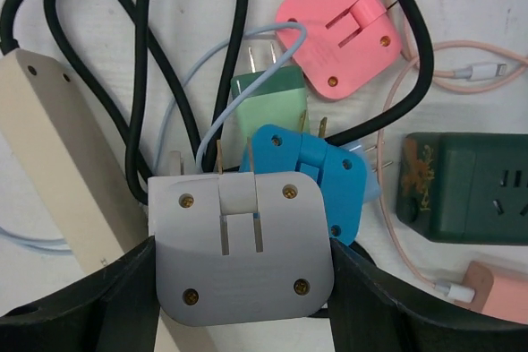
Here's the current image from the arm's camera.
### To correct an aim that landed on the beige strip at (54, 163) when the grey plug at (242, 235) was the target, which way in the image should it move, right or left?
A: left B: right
B

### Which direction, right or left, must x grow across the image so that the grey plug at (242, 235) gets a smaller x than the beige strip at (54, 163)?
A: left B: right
A

